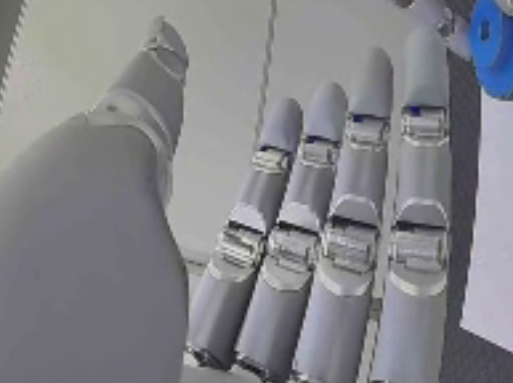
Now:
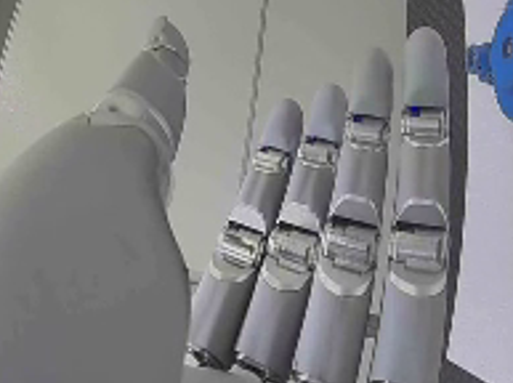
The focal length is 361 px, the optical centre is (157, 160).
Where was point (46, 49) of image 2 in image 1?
[57, 33]
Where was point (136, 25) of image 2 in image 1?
[147, 9]
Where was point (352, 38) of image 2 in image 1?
[362, 22]
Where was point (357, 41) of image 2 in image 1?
[367, 25]
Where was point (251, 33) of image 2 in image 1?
[261, 16]
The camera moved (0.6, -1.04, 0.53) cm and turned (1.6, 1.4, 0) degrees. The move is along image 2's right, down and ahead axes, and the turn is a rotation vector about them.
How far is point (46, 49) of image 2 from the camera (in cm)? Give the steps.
In image 1: (57, 33)
Lens distortion: too large to triangulate
Estimated depth ≈ 108.0 cm
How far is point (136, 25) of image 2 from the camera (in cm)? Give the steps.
In image 1: (147, 9)
Lens distortion: too large to triangulate
Estimated depth ≈ 100.8 cm
